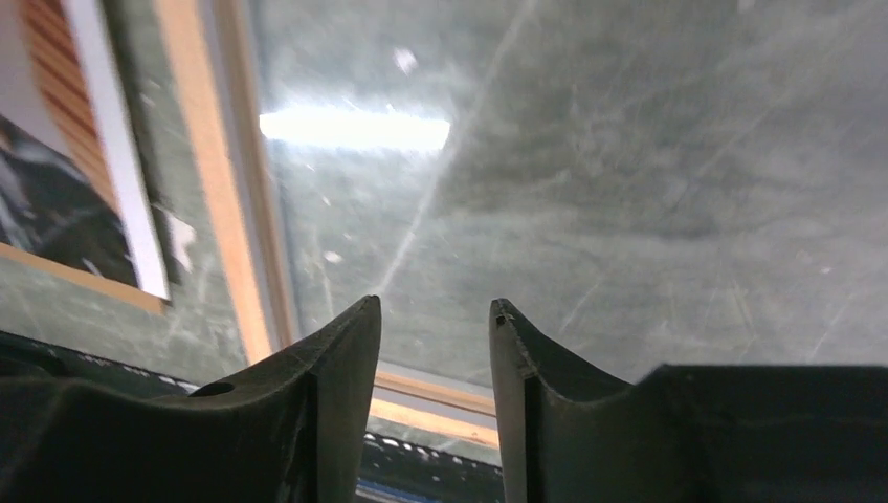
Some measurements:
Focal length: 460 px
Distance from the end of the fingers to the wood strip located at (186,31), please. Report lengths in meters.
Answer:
roughly 0.116 m
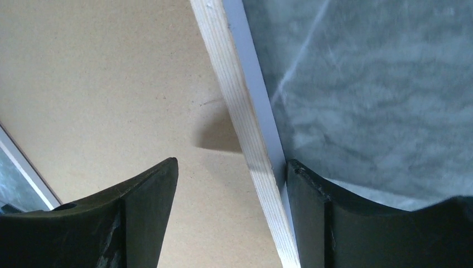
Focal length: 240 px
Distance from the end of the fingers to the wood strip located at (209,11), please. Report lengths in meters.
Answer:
roughly 0.084 m
